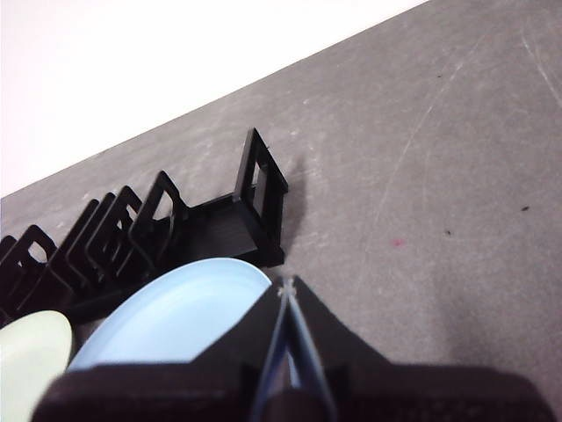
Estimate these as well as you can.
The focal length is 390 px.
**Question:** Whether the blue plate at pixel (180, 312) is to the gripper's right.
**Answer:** no

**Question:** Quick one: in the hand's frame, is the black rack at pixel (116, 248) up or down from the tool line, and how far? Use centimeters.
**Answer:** down by 11.1 cm

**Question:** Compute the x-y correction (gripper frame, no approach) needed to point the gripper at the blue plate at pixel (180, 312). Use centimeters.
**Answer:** left by 8.9 cm, down by 12.8 cm

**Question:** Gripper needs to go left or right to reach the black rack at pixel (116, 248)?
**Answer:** left

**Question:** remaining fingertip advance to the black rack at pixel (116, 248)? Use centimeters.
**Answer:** 24.8 cm

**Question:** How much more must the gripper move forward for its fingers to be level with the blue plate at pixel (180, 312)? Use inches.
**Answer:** 6.4 in

